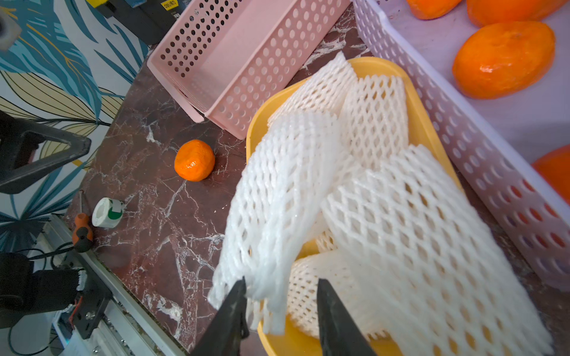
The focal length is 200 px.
(1) What's the camera depth reading for the screwdriver at (82, 230) (centimeters)? Digits only.
Solution: 41.2
(2) Please tell me the depth of point (362, 29) as seen from the camera. Report lengths in centimeters. Digits only.
Solution: 25.7
(3) closer to camera: point (126, 47) or point (263, 170)?
Solution: point (263, 170)
(4) So how far away from us is point (288, 330) in this picture (centimeters)? Digits only.
Solution: 16.7
(5) What's the z-distance of point (119, 228) from the camera (centimeters)? Digits only.
Solution: 39.7
(6) For this image, determine the depth of point (508, 333). Report lengths in centimeters. Digits only.
Solution: 8.4
(7) If you measured straight from the screwdriver at (82, 230) to point (362, 29) with a ruler, what would you get (centimeters)? Digits only.
Solution: 60.6
